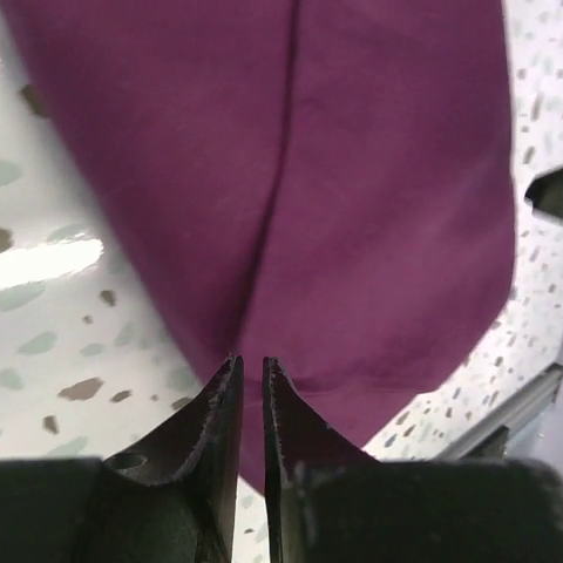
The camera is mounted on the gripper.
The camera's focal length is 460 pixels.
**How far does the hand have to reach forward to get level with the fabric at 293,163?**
Roughly 98 millimeters.

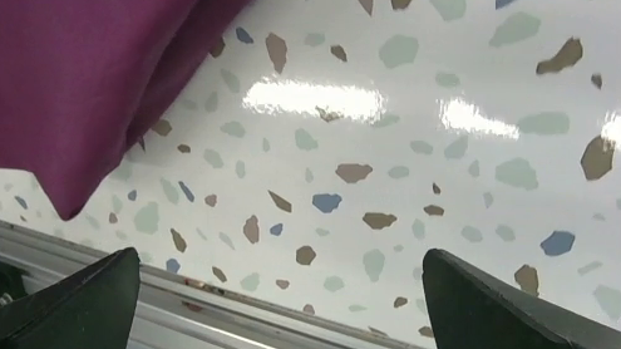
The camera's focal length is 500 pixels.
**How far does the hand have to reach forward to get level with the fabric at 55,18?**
Roughly 138 millimeters.

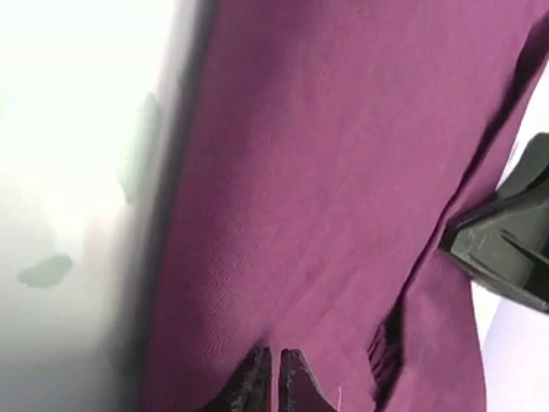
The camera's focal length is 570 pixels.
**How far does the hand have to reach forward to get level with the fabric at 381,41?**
Roughly 51 millimeters.

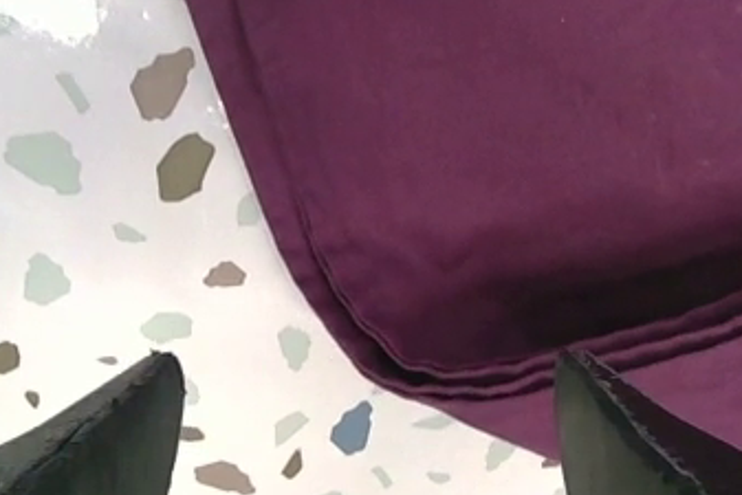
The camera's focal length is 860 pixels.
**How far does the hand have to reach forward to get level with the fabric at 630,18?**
Roughly 105 millimeters.

